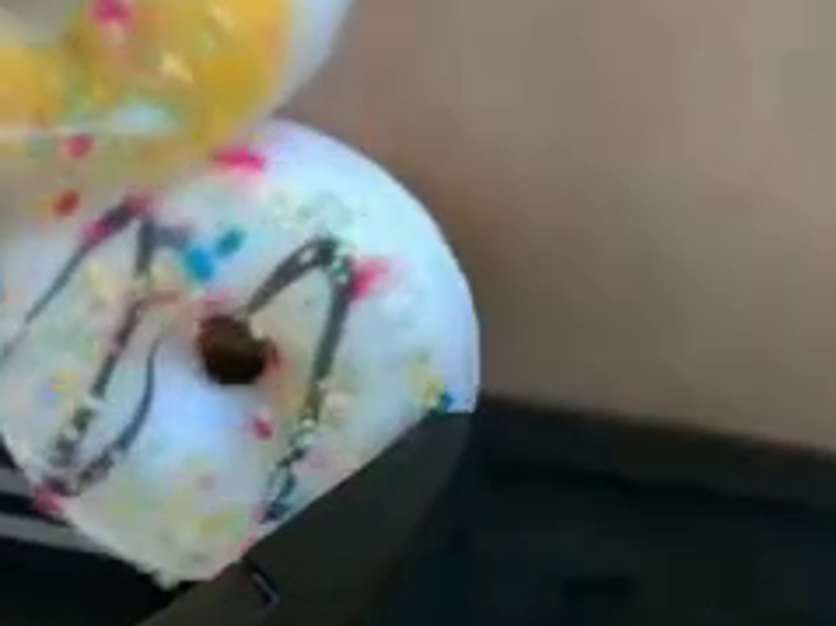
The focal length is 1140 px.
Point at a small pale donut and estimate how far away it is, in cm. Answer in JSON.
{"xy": [222, 316], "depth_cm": 10.9}
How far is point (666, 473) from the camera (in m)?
0.134
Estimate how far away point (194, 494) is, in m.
0.114
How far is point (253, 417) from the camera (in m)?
0.112
